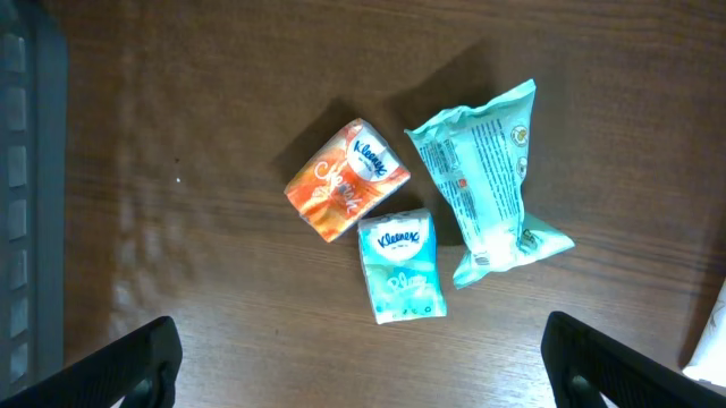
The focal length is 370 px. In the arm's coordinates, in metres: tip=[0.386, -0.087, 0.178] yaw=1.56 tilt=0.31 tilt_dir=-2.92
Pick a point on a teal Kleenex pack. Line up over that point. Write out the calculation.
Teal Kleenex pack: at (397, 236)
Where the gripper would land: (380, 217)
Error right in the picture ≈ 0.011 m
Error up in the picture ≈ -0.012 m
Picture right, in the arm's axes = (cos(yaw), sin(yaw)) = (cos(1.56), sin(1.56)) = (0.011, 1.000)
Picture up, in the arm's axes = (-sin(yaw), cos(yaw)) = (-1.000, 0.011)
Move = error right * picture right + error up * picture up = 0.011 * (0.011, 1.000) + (-0.012) * (-1.000, 0.011) = (0.012, 0.011) m
Goal = tip + move = (0.386, -0.087) + (0.012, 0.011) = (0.398, -0.076) m
Length of the move = sqrt(0.012^2 + 0.011^2) = 0.016 m
Already lined up (within 0.02 m)? 0.016 < 0.02, so yes
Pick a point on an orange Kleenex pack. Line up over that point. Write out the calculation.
Orange Kleenex pack: at (354, 171)
Where the gripper would land: (380, 217)
Error right in the picture ≈ -0.018 m
Error up in the picture ≈ 0.031 m
Picture right, in the arm's axes = (cos(yaw), sin(yaw)) = (cos(1.56), sin(1.56)) = (0.011, 1.000)
Picture up, in the arm's axes = (-sin(yaw), cos(yaw)) = (-1.000, 0.011)
Move = error right * picture right + error up * picture up = -0.018 * (0.011, 1.000) + 0.031 * (-1.000, 0.011) = (-0.031, -0.018) m
Goal = tip + move = (0.386, -0.087) + (-0.031, -0.018) = (0.355, -0.105) m
Length of the move = sqrt((-0.031)^2 + (-0.018)^2) = 0.036 m
Already lined up (within 0.02 m)? 0.036 >= 0.02, so no
